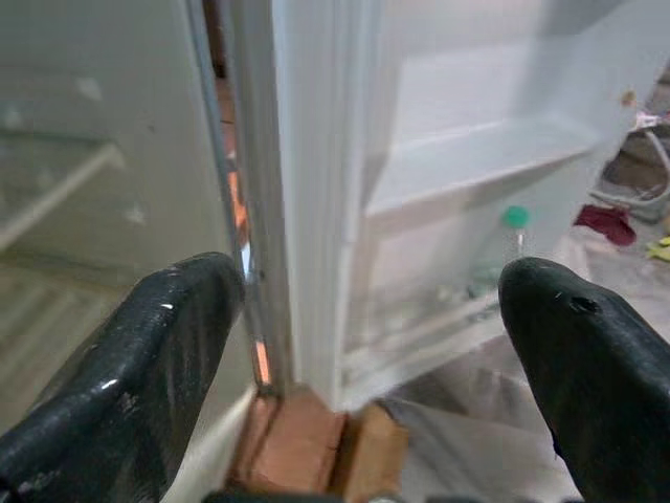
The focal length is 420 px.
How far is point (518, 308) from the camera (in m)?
0.09
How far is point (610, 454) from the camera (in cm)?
6.5
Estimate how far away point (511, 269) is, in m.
0.10
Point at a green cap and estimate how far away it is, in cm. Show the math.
Location: (517, 217)
Endpoints: (503, 217), (529, 217)
Size in pixels = 529 - 503 = 26 px
Actual size ≈ 3.5 cm
Depth = focal length · actual size / size in pixels = 420 · 3.5 / 26 = 56.5 cm
